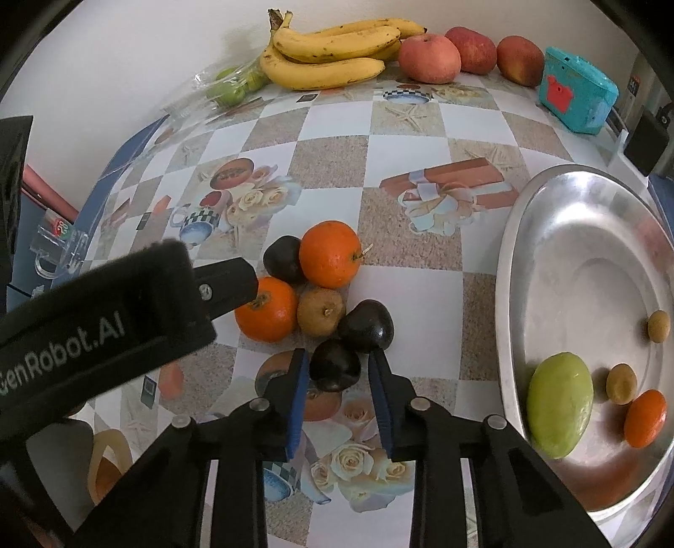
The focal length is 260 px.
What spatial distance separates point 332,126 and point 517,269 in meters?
0.196

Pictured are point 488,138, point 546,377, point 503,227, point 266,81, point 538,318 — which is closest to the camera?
point 546,377

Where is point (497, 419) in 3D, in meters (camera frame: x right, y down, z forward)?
(0.053, 0.042, 0.064)

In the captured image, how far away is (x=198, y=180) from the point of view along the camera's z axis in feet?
0.759

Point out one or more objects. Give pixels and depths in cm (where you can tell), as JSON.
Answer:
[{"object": "black box", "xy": [647, 143]}, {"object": "green mango", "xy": [558, 405]}, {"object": "teal box", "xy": [576, 95]}, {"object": "brown fruit", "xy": [322, 311], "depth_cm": 12.6}, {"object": "steel plate", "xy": [543, 235], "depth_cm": 12.3}]

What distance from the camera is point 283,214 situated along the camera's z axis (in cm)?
18.1

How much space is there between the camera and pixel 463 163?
160 mm

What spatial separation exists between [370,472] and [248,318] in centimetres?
10.5

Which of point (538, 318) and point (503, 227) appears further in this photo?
point (503, 227)

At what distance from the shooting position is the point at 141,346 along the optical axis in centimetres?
4.1

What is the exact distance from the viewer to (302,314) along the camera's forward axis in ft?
0.418

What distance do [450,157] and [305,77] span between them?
0.665 ft

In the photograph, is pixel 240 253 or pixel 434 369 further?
pixel 240 253

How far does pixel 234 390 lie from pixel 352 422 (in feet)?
0.248

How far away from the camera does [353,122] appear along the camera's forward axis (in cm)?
20.1

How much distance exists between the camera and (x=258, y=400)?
79 millimetres

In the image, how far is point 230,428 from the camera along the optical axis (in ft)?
0.211

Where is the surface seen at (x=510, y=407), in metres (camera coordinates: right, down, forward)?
(0.072, 0.048, 0.080)
